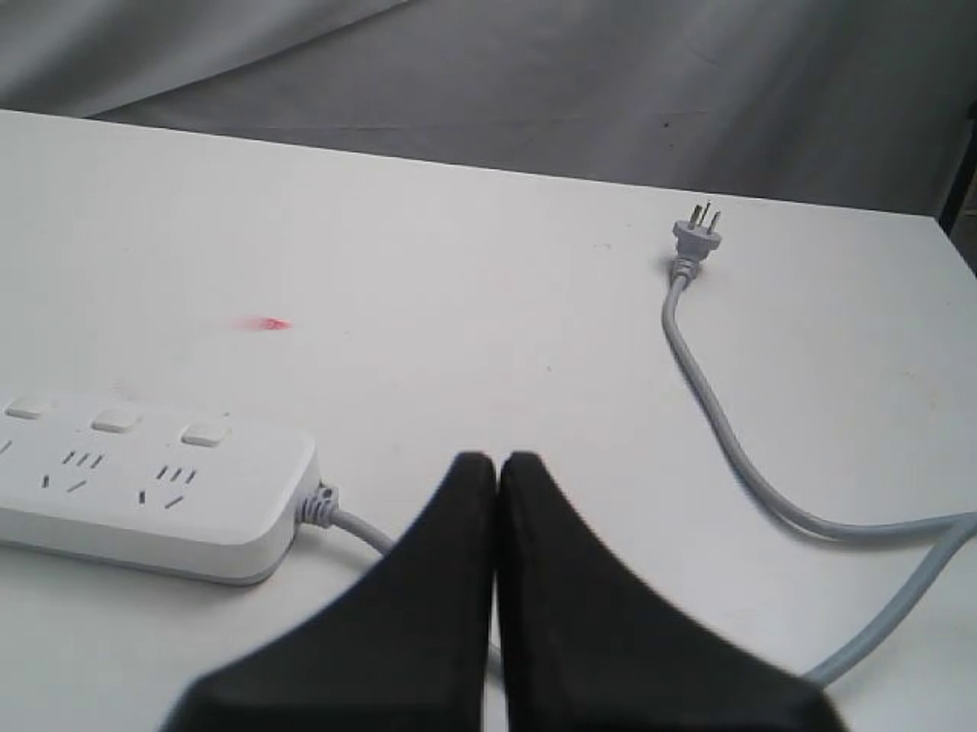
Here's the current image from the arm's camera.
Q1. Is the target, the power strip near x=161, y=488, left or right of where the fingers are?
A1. left

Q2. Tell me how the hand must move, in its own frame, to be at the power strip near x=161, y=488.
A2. left by 0.129 meters, down by 0.089 meters, forward by 0.161 meters

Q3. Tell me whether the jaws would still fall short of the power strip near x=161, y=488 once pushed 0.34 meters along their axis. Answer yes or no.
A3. no

